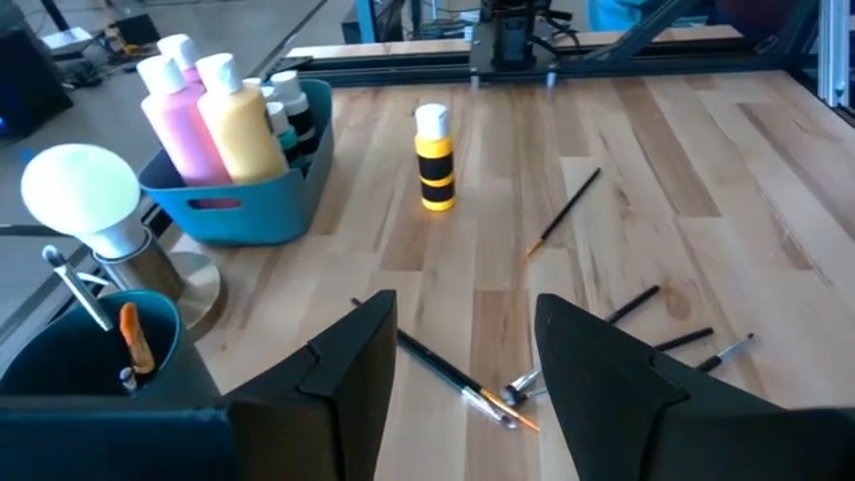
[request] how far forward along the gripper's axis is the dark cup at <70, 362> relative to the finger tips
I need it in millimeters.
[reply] Still 94mm.
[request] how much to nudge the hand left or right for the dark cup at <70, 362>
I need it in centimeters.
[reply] Best guess: 20.1cm to the left.
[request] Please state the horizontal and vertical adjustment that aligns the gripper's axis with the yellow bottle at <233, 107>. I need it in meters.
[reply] It's 0.161m to the left and 0.041m up in the gripper's frame.
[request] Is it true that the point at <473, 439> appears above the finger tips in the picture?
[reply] No.
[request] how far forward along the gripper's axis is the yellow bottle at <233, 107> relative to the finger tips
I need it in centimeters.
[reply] Estimated 24.6cm.
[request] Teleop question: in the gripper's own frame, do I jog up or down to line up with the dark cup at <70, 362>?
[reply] In gripper coordinates, pointing straight at the dark cup at <70, 362> requires the gripper to move down.
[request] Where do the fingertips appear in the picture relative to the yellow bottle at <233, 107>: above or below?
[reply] The fingertips appear below the yellow bottle at <233, 107> in the picture.
